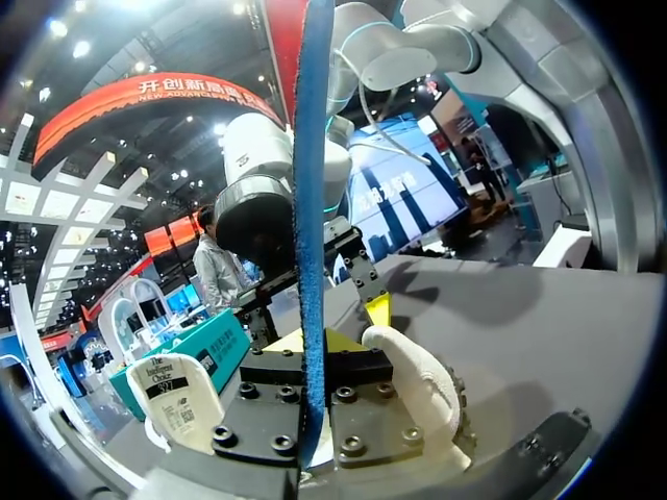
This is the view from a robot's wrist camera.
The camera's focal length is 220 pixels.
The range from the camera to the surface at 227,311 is 61.6 centimeters.
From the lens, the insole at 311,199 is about 6.1 centimeters away.
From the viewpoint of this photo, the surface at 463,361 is 17.7 centimeters away.
